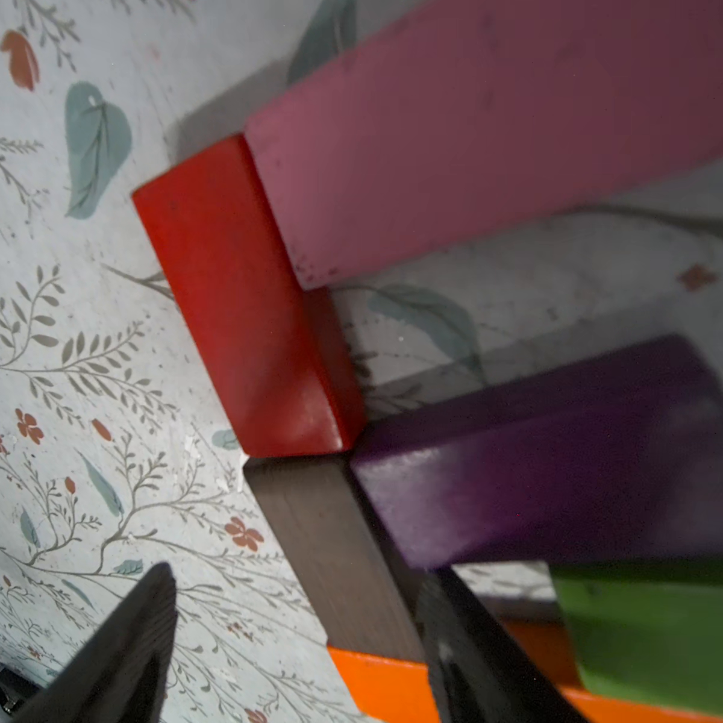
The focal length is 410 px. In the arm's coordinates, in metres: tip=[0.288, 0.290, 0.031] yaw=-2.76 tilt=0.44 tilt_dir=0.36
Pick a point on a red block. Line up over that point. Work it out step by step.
Red block: pixel (264, 327)
Spot straight below the gripper: (323, 554)
Error right in the picture ≈ -0.013 m
Error up in the picture ≈ 0.057 m
Picture right, in the arm's axes = (cos(yaw), sin(yaw)) = (cos(-2.76), sin(-2.76)) = (-0.928, -0.372)
Picture up, in the arm's axes = (-sin(yaw), cos(yaw)) = (0.372, -0.928)
Move = error right × picture right + error up × picture up = -0.013 × (-0.928, -0.372) + 0.057 × (0.372, -0.928) = (0.033, -0.048) m
Goal = tip + move = (0.288, 0.290) + (0.033, -0.048) = (0.321, 0.242) m
Length of the move = √(0.033² + (-0.048)²) = 0.058 m
Lined up already (within 0.02 m)? 0.058 ≥ 0.02, so no
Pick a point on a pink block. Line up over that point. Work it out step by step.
Pink block: pixel (500, 111)
Spot straight below the gripper: (323, 554)
Error right in the picture ≈ 0.024 m
Error up in the picture ≈ 0.090 m
Picture right, in the arm's axes = (cos(yaw), sin(yaw)) = (cos(-2.76), sin(-2.76)) = (-0.928, -0.372)
Picture up, in the arm's axes = (-sin(yaw), cos(yaw)) = (0.372, -0.928)
Move = error right × picture right + error up × picture up = 0.024 × (-0.928, -0.372) + 0.090 × (0.372, -0.928) = (0.011, -0.092) m
Goal = tip + move = (0.288, 0.290) + (0.011, -0.092) = (0.299, 0.198) m
Length of the move = √(0.011² + (-0.092)²) = 0.093 m
Lined up already (within 0.02 m)? 0.093 ≥ 0.02, so no
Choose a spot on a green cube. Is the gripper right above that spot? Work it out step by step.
Green cube: pixel (669, 626)
Spot straight below the gripper: (323, 554)
Error right in the picture ≈ 0.066 m
Error up in the picture ≈ 0.016 m (measured parallel to the ground, though from here the point appears below the landing spot)
Picture right, in the arm's axes = (cos(yaw), sin(yaw)) = (cos(-2.76), sin(-2.76)) = (-0.928, -0.372)
Picture up, in the arm's axes = (-sin(yaw), cos(yaw)) = (0.372, -0.928)
Move = error right × picture right + error up × picture up = 0.066 × (-0.928, -0.372) + 0.016 × (0.372, -0.928) = (-0.055, -0.039) m
Goal = tip + move = (0.288, 0.290) + (-0.055, -0.039) = (0.233, 0.251) m
Length of the move = √((-0.055)² + (-0.039)²) = 0.067 m
Lined up (within 0.02 m)? 0.067 ≥ 0.02, so no
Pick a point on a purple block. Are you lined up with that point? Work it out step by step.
Purple block: pixel (585, 463)
Spot straight below the gripper: (323, 554)
Error right in the picture ≈ 0.045 m
Error up in the picture ≈ 0.043 m
Picture right, in the arm's axes = (cos(yaw), sin(yaw)) = (cos(-2.76), sin(-2.76)) = (-0.928, -0.372)
Picture up, in the arm's axes = (-sin(yaw), cos(yaw)) = (0.372, -0.928)
Move = error right × picture right + error up × picture up = 0.045 × (-0.928, -0.372) + 0.043 × (0.372, -0.928) = (-0.026, -0.057) m
Goal = tip + move = (0.288, 0.290) + (-0.026, -0.057) = (0.262, 0.233) m
Length of the move = √((-0.026)² + (-0.057)²) = 0.063 m
Lined up (within 0.02 m)? 0.063 ≥ 0.02, so no
